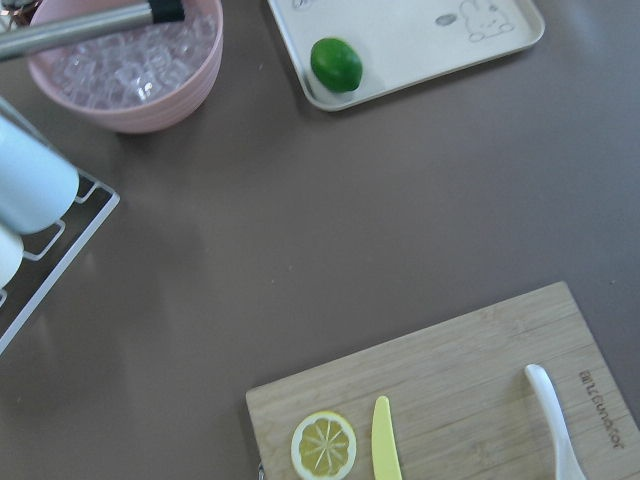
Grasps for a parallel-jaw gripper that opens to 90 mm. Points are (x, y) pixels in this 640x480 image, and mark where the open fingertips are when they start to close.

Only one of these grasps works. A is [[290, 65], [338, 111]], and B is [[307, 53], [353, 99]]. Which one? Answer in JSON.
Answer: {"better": "B", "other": "slips"}

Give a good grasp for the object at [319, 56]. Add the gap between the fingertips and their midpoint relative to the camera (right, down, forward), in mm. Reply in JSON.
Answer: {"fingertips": [[302, 64], [369, 81]], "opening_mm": 78, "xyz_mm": [17, -189, 517]}

